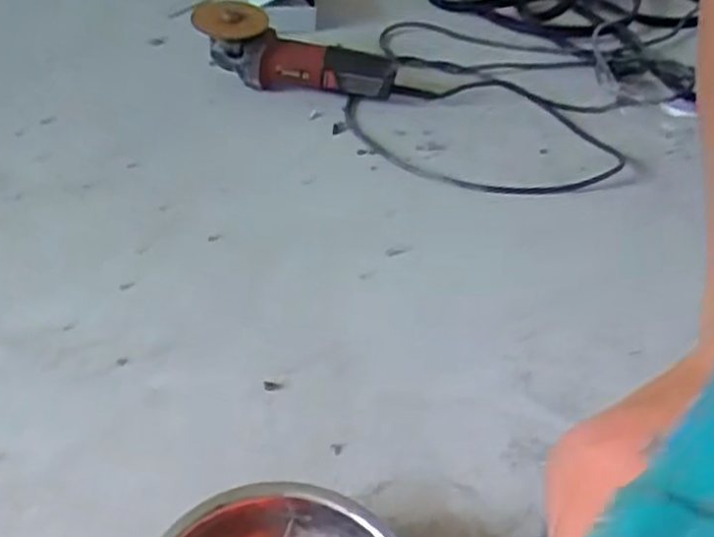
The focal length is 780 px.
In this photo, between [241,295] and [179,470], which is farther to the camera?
[241,295]

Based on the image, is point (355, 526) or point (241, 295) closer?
point (355, 526)

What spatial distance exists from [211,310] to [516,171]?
0.43 m

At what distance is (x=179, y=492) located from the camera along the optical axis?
59.9cm

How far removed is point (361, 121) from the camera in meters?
1.06

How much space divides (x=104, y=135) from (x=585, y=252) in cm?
60.0

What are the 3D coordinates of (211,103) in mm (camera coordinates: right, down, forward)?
(-200, -223, 1070)

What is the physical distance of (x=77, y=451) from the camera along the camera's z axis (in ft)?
1.98

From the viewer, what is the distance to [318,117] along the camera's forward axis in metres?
1.08

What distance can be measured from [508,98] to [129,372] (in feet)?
2.22

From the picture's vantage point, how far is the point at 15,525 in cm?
54.4

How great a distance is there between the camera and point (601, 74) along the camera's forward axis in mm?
1160

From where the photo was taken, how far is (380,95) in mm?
1104

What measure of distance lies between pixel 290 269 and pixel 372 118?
12.82 inches

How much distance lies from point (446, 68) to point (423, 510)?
74.9cm

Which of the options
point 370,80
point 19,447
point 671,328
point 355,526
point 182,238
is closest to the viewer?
point 355,526

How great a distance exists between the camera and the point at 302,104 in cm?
109.4

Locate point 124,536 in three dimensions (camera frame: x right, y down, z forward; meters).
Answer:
(-0.175, 0.201, 0.559)

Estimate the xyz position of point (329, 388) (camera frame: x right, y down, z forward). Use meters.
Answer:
(-0.025, 0.107, 0.688)

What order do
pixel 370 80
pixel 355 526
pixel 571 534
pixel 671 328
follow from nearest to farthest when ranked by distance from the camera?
pixel 571 534 → pixel 355 526 → pixel 671 328 → pixel 370 80

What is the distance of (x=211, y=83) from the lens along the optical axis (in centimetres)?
110.3

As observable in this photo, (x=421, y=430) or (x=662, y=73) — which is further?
(x=662, y=73)

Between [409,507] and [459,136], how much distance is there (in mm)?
572
